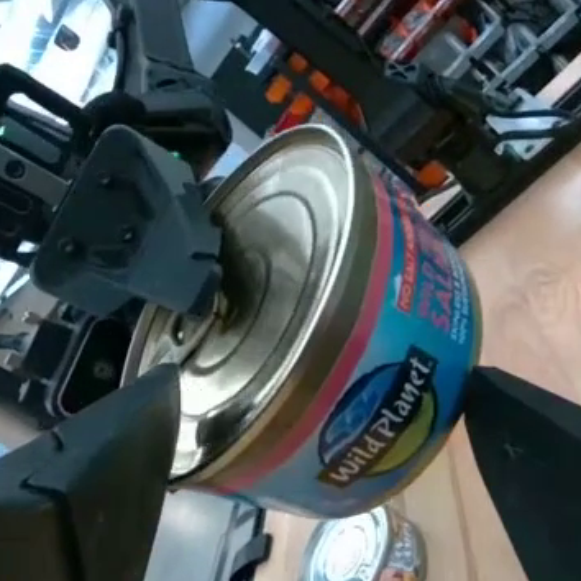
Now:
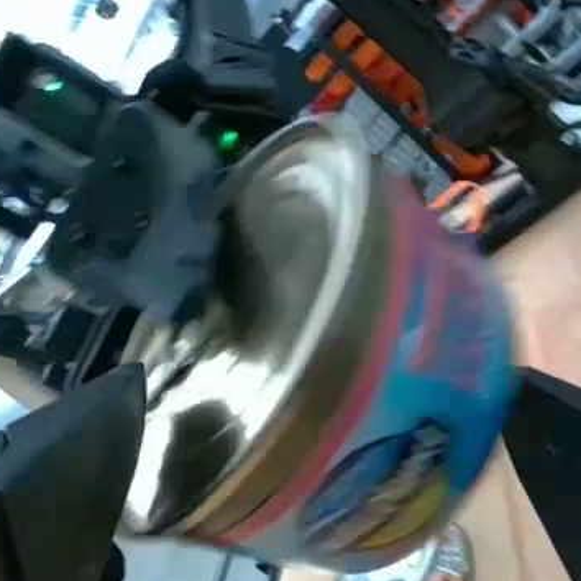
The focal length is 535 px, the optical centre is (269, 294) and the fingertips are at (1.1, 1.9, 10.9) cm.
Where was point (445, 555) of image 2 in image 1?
[397, 551]
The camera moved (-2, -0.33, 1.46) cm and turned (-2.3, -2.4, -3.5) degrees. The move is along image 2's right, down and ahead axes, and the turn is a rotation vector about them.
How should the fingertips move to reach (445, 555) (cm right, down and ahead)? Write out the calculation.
In image 1: (397, 551)
Lens distortion: small
Without the rotation = (397, 551) rotated by (2.3, 2.4, 3.5) degrees = (403, 535)
Disparity in x = 403 - 445 = -42 px
Pixels from centre = 403 - 269 = 134 px
Depth = (focal length × move right - pixels from centre × move ahead) / disparity = (535 × (-2) - 134 × 1.46) / (-42) = (-1070 - 195.64) / (-42) = -1265.64 / (-42) = 30.1 cm
Right of the camera ≈ 10.1 cm
Down from the camera ≈ 14.9 cm
Offset = (right, down, depth) - fingertips = (10.1, 14.9, 30.1) - (1.1, 1.9, 10.9) = (9.0, 13.0, 19.2) cm
Between the fingers? no
